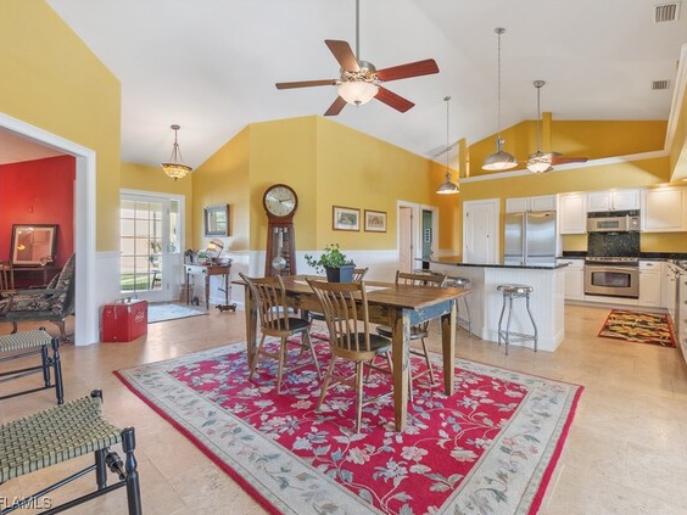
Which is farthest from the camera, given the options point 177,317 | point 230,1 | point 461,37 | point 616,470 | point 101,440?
point 177,317

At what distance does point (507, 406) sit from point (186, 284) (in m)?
6.19

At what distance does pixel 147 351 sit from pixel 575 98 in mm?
7338

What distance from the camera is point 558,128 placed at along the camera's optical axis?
6937mm

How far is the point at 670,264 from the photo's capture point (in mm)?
4712

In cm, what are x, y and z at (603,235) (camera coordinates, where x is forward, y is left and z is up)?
(633, -491, 41)

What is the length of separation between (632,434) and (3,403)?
4284 millimetres

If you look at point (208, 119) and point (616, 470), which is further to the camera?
point (208, 119)

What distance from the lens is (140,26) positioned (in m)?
3.76

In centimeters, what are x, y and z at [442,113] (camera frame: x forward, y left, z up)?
(637, -186, 267)

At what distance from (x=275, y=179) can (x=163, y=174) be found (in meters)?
2.70

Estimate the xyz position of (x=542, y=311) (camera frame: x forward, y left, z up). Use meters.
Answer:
(3.66, -2.16, -0.58)

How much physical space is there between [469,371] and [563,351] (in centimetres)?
135

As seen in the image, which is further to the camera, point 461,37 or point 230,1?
point 461,37

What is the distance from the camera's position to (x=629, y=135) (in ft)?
20.7

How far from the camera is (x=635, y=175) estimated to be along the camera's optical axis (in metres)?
5.76

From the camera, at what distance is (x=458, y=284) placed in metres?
4.18

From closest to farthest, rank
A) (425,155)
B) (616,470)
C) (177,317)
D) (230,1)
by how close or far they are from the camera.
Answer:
(616,470) → (230,1) → (177,317) → (425,155)

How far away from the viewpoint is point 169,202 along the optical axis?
23.5 ft

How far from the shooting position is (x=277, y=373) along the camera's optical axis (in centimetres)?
302

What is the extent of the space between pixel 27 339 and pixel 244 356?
168cm

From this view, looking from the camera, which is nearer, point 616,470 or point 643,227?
point 616,470

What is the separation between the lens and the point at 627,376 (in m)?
2.91
